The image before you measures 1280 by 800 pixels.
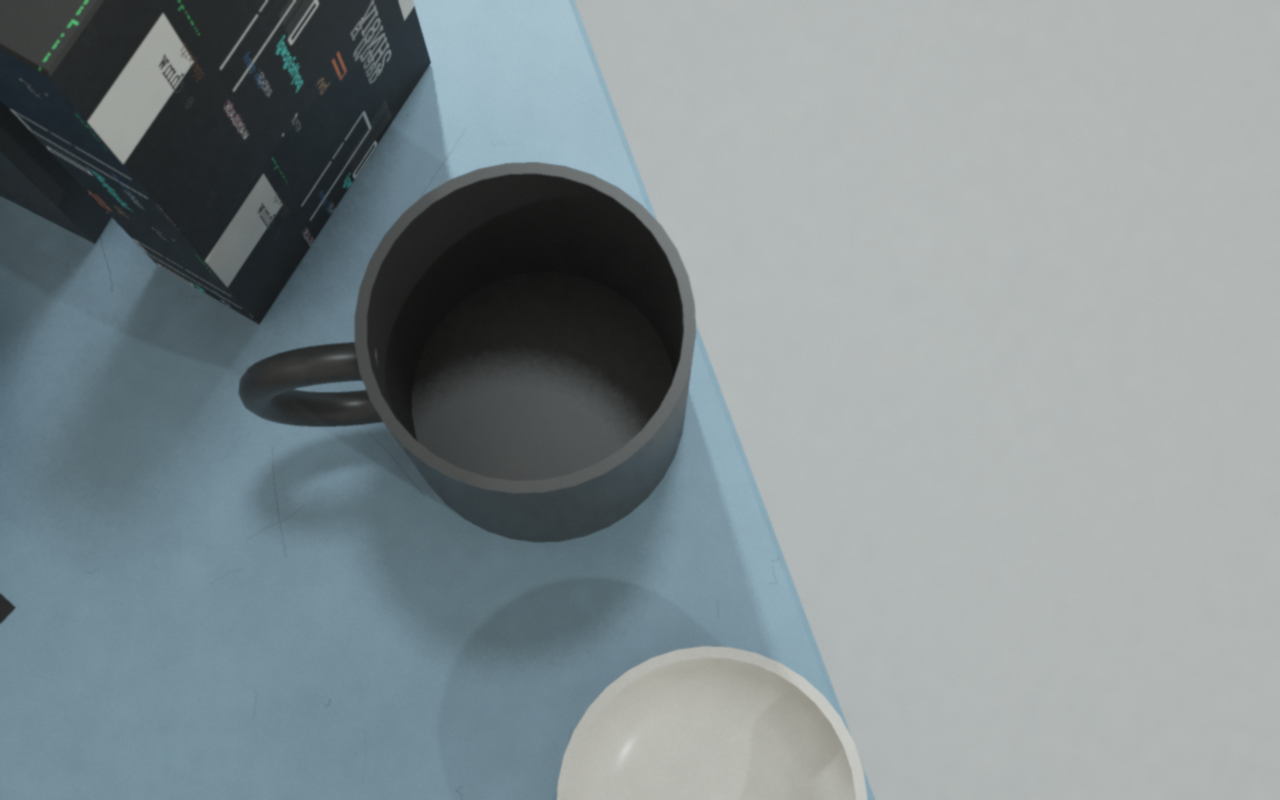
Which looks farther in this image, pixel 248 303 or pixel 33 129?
pixel 248 303

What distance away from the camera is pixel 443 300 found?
0.500 m

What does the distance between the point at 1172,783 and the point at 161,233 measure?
107.8cm

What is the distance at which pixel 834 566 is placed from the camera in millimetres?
1359

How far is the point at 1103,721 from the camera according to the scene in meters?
1.334

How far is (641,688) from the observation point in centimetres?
47.9

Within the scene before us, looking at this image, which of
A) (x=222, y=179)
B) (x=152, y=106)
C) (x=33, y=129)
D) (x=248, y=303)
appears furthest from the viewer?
(x=248, y=303)

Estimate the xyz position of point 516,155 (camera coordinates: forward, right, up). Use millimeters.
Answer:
(528, -38, 75)

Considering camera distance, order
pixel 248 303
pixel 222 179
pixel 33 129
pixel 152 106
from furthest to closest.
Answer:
1. pixel 248 303
2. pixel 222 179
3. pixel 33 129
4. pixel 152 106

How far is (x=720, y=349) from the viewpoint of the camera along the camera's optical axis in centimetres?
139.6

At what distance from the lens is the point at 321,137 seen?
18.95 inches

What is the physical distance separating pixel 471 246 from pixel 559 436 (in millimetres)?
65

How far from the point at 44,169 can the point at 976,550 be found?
100.5cm

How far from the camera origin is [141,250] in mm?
522

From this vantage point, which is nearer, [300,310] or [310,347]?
[310,347]

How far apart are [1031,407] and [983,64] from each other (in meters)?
0.294

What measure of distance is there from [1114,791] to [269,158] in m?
1.047

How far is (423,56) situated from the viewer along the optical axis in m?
0.524

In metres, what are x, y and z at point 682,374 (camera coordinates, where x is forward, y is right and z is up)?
(0.421, 0.010, 0.006)

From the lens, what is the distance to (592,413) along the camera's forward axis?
0.507 m

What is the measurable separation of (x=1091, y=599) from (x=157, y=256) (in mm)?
1005

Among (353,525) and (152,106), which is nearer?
(152,106)

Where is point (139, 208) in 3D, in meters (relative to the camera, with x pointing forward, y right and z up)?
(0.429, -0.124, 0.047)
